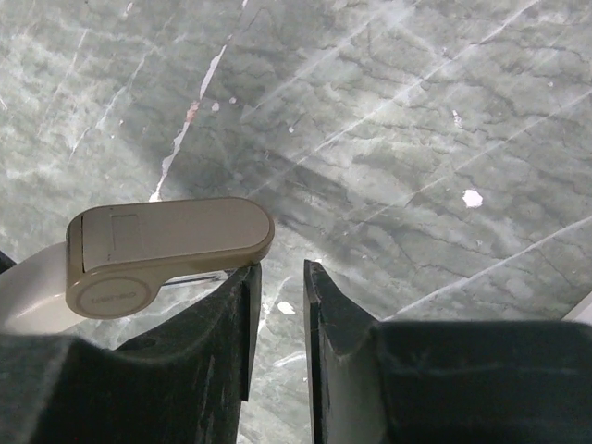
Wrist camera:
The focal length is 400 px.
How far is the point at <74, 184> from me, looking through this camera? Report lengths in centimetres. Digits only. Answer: 21.2
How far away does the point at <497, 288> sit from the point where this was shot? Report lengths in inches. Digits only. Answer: 6.2
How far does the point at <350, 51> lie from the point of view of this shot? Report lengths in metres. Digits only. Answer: 0.152
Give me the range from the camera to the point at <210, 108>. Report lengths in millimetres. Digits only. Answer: 176
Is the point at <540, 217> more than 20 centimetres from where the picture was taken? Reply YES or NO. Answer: NO
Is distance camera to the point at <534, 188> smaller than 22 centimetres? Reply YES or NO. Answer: YES
